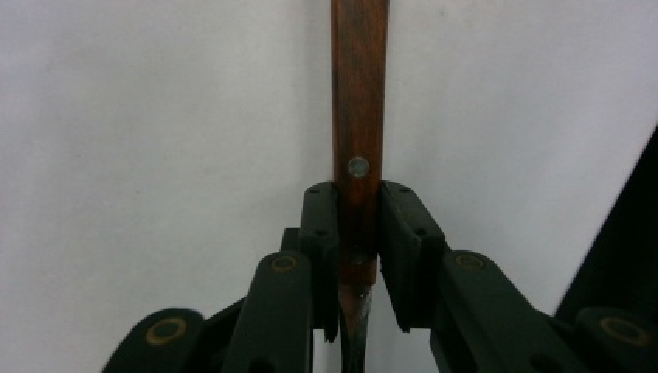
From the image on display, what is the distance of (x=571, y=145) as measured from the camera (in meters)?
0.119

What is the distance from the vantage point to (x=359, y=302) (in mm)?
95

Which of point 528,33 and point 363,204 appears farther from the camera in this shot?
point 528,33

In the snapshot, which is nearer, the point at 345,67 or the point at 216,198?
the point at 345,67

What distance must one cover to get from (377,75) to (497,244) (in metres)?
0.080

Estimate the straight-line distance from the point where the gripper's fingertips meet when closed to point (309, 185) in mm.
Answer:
18

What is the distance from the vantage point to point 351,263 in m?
0.092

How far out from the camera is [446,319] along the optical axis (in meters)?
0.064

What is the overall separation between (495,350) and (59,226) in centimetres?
12.9

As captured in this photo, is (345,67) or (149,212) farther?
(149,212)

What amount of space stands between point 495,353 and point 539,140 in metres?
0.097

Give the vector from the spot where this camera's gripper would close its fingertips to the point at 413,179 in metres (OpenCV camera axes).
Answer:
(0.020, -0.010, 0.003)

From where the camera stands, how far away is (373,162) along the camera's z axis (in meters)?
0.086

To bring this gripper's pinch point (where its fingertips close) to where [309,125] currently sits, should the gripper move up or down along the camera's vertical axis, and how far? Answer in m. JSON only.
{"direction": "up", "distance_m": 0.028}

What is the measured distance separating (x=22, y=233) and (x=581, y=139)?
19.3 centimetres

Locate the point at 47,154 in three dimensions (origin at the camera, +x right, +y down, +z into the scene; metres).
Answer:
(-0.090, -0.010, 0.107)

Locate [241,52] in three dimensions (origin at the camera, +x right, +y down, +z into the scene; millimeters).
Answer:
(-28, -43, 108)

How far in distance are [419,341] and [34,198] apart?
0.459ft

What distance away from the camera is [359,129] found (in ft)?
0.275

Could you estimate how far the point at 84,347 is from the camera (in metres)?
0.115

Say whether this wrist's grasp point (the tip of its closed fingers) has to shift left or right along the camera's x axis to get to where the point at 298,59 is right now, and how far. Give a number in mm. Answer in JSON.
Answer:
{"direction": "left", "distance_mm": 19}

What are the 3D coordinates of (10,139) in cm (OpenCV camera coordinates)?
(-10.1, -1.5, 10.6)

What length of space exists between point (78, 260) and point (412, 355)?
0.121 m

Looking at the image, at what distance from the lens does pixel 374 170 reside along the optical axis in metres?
0.087

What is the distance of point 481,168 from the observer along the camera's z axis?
11.8 cm
